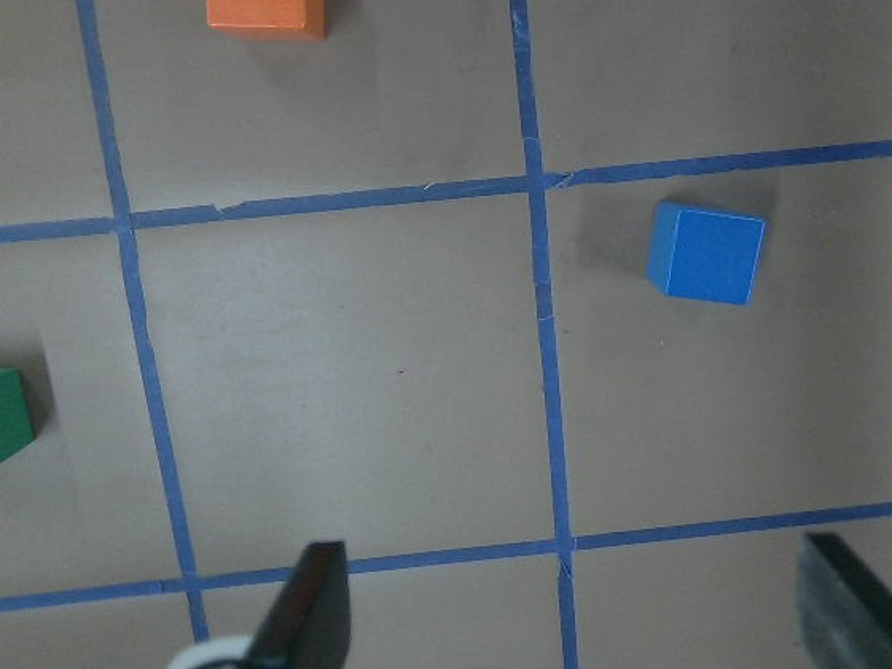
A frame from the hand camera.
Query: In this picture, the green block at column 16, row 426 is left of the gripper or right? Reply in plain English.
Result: To center on the green block at column 16, row 426, the arm must translate left.
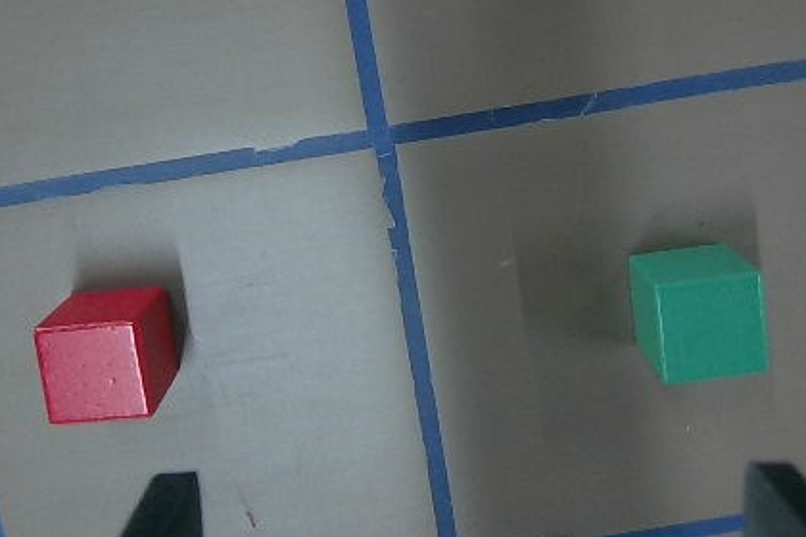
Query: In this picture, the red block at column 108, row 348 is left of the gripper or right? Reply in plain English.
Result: To center on the red block at column 108, row 348, the arm must translate left.
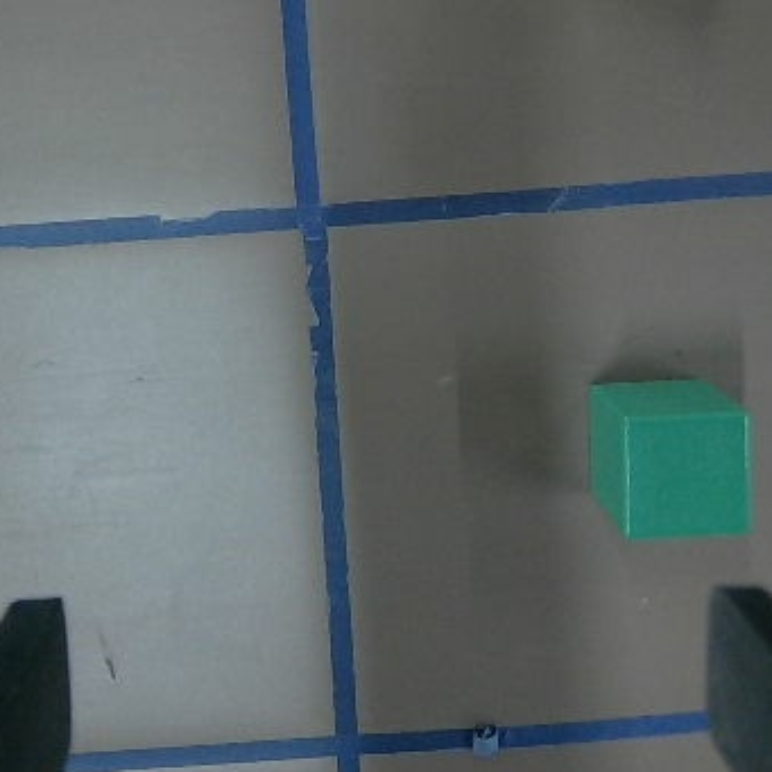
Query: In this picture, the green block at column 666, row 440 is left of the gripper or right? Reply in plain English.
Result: To center on the green block at column 666, row 440, the arm must translate right.
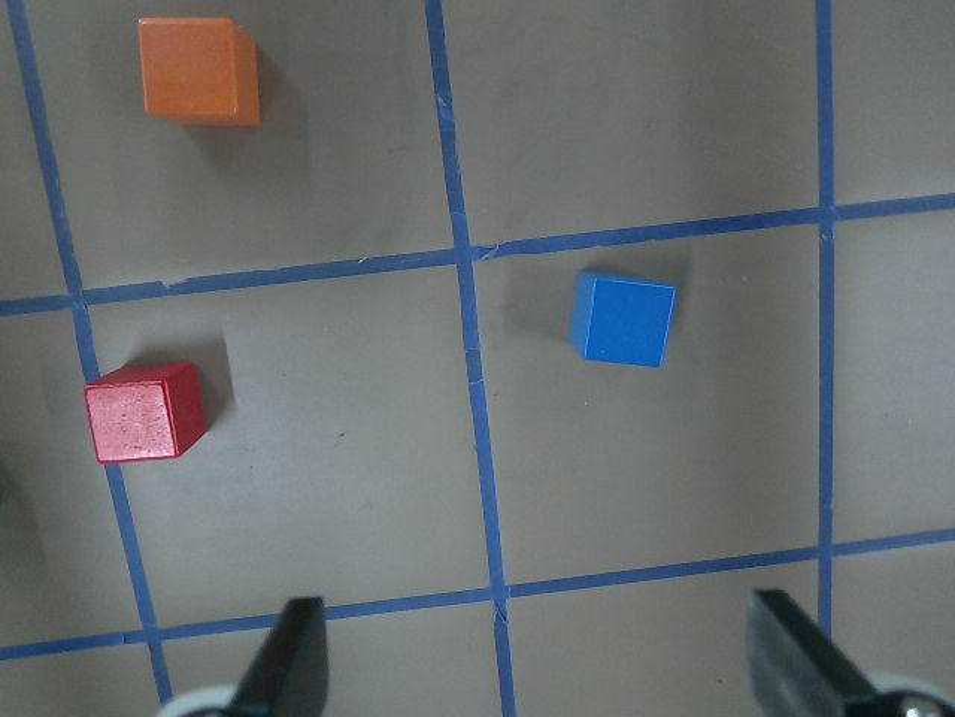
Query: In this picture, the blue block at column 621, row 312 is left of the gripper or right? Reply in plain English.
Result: To center on the blue block at column 621, row 312, the arm must translate right.
